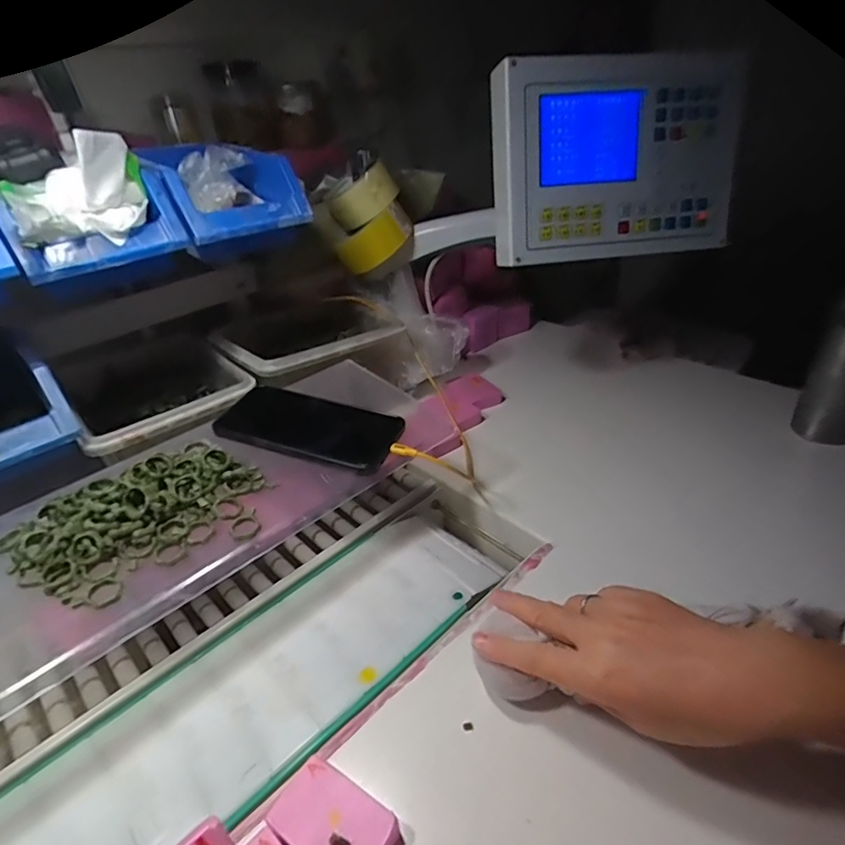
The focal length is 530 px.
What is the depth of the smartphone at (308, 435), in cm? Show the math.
Opposite edges: (226, 412), (390, 451)
Actual span parallel to the image plane ≈ 15.3 cm
Span in pixels = sqrt((390 - 226)^2 + (451 - 412)^2) = 169 px
Depth = focal length * actual span / span in pixels = 530 * 15.3 / 169 = 48.0 cm
